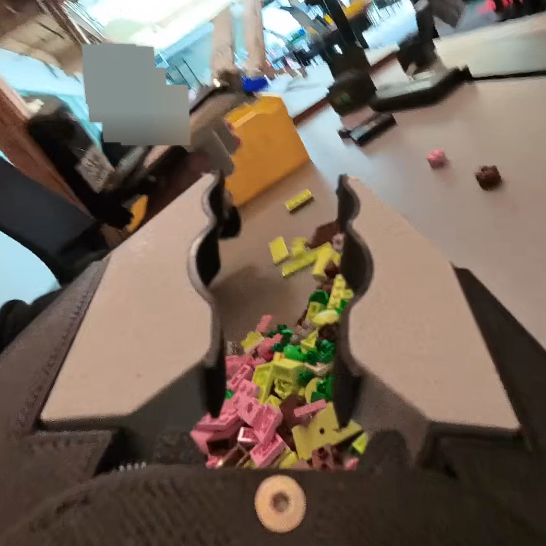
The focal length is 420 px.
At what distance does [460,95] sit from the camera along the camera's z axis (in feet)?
1.53

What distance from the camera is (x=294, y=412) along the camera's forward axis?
21.5 centimetres

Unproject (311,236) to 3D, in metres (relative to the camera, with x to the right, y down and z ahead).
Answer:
(0.038, -0.039, 0.403)

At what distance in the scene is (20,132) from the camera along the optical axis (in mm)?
1792

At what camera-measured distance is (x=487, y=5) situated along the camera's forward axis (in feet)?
10.87

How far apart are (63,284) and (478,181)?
1.33 metres

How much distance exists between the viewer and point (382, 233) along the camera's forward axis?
10.1 cm

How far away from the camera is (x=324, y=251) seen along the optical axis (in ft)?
1.08

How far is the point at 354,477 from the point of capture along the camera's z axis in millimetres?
56

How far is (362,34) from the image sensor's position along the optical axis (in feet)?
13.71

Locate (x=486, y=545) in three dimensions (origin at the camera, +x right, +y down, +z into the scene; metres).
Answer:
(0.024, 0.029, 0.051)

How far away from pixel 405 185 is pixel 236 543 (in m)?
0.36

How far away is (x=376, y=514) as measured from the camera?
0.175ft

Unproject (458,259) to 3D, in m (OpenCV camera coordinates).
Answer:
(0.116, -0.011, 0.258)

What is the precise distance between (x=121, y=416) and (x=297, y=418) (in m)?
0.16
